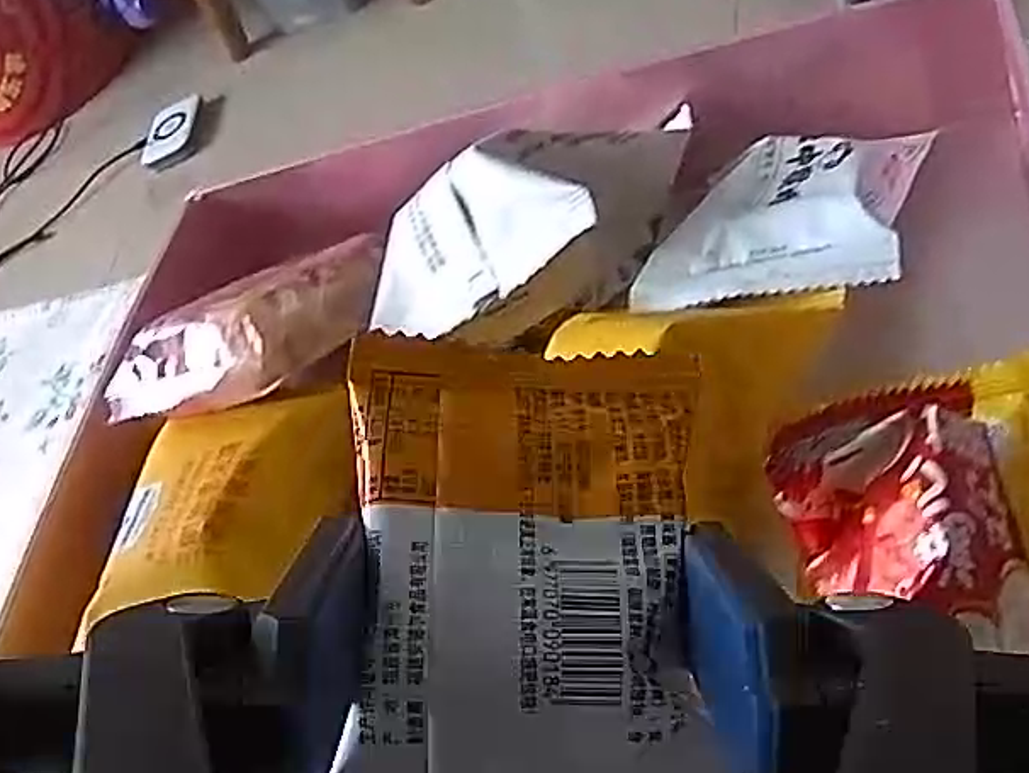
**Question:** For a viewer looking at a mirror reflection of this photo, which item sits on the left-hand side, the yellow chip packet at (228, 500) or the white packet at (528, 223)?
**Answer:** The white packet

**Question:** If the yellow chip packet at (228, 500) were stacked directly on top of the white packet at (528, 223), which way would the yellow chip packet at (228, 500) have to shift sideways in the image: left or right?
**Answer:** Right

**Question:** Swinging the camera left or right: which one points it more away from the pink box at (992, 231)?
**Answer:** Left

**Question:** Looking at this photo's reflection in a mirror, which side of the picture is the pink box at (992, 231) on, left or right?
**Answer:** Left

